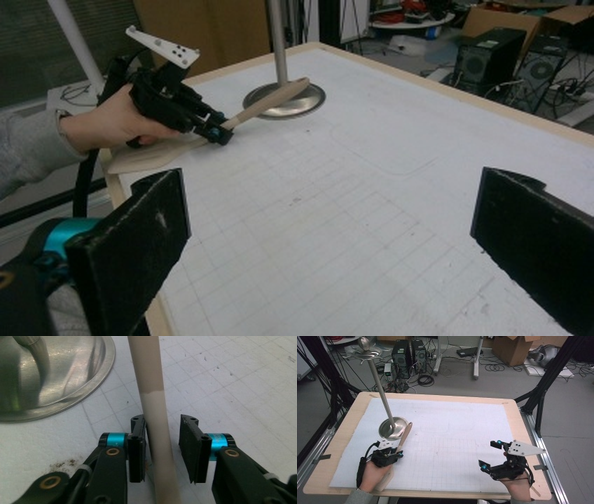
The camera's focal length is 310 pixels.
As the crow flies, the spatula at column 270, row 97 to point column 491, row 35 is 65.5 in.
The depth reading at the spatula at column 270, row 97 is 17.5 in.
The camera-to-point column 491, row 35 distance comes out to 62.1 in.
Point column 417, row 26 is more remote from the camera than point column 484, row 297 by 98.7 in.
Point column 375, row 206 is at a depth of 12.6 in.
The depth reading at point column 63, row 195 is 54.4 in.
